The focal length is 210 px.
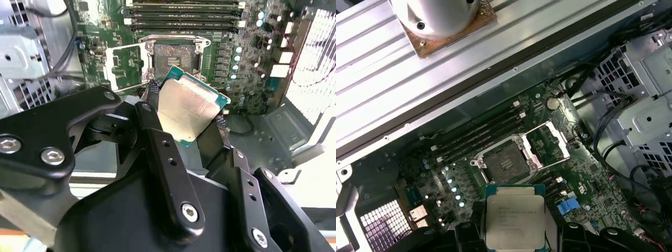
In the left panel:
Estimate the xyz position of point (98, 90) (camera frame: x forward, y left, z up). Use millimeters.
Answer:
(103, 34, 17)

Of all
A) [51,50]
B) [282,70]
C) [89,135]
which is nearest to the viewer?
[89,135]

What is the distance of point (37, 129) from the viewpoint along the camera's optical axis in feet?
0.217

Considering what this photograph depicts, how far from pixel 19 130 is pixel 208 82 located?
11.71 inches

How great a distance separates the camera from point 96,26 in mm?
287

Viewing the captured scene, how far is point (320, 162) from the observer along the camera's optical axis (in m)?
0.226

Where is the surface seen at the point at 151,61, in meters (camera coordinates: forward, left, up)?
(0.308, 0.023, 0.093)

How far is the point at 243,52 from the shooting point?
0.992ft

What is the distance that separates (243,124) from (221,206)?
281 millimetres

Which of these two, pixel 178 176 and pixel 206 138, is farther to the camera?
pixel 206 138

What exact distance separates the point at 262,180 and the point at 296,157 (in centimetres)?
16.2

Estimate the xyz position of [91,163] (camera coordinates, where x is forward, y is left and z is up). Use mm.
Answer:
(255, 93, -47)

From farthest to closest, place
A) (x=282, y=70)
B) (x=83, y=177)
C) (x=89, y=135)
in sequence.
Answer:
(x=282, y=70) → (x=83, y=177) → (x=89, y=135)

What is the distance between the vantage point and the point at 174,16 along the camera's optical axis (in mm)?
275

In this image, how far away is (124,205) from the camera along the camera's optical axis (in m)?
0.061

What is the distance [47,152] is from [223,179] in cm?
8.1

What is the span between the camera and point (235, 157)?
4.53 inches

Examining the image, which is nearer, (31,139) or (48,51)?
(31,139)

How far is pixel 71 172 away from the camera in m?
0.062

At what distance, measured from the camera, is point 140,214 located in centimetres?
6.1

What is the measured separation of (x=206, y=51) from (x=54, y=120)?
270mm

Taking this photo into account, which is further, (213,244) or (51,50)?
(51,50)

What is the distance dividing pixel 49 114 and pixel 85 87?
0.298m
